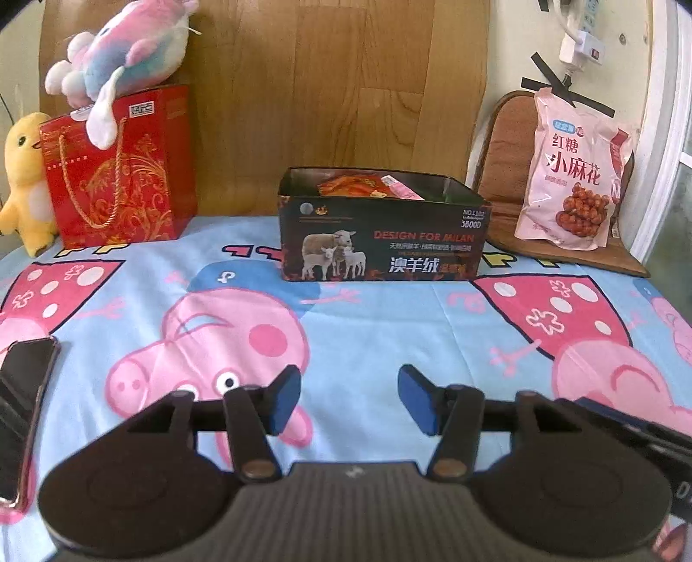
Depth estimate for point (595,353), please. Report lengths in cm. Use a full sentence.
Measured from the camera, point (595,353) is 23.9 cm away.

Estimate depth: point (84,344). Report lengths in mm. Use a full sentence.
Point (84,344) sits 201 mm from the camera.

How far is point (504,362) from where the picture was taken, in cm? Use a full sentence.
The depth of point (504,362) is 23.2 cm.

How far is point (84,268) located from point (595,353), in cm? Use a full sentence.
The distance from point (84,268) to point (595,353) is 56.7 cm.

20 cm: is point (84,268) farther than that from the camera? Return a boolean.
True

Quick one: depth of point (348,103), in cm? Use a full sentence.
Point (348,103) appears at a camera distance of 37.7 cm.

